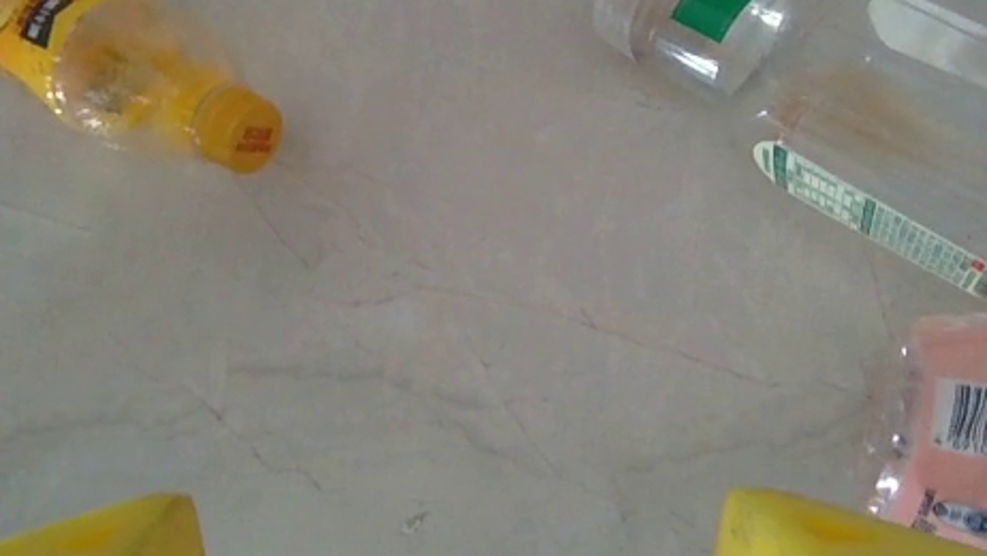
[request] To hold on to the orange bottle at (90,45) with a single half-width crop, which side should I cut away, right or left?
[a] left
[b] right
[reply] [b] right
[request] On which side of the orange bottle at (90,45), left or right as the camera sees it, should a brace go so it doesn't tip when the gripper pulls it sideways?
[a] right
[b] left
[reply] [a] right
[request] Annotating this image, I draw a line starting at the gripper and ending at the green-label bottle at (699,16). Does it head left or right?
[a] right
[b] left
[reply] [a] right
